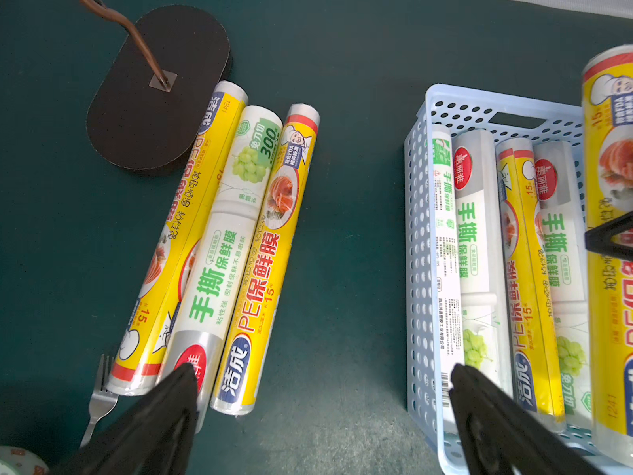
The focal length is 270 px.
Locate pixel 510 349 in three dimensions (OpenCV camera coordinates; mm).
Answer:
(221, 119, 297)

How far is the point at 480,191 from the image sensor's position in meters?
0.295

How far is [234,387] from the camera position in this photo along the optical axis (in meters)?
0.244

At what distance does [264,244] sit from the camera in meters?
0.272

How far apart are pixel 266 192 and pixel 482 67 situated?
385mm

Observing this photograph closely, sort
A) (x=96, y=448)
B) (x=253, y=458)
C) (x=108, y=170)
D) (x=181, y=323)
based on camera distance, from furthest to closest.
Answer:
(x=108, y=170) > (x=253, y=458) > (x=181, y=323) > (x=96, y=448)

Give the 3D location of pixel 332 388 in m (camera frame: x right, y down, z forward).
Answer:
(0.018, 0.150, 0.287)

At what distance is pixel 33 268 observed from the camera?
0.949 ft

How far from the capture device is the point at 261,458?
0.269 meters

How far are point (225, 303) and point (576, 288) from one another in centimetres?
37.1

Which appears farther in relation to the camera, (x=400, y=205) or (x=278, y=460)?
(x=400, y=205)

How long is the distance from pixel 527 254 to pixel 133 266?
43.6 cm

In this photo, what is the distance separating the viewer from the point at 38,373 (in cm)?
27.0

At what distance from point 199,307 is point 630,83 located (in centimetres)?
40.6

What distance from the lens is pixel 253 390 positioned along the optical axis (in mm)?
251

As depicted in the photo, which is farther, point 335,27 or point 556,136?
point 335,27

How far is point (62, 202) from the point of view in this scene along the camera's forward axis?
305 millimetres

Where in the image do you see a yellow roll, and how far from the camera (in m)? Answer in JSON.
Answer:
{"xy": [618, 164], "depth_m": 0.200}
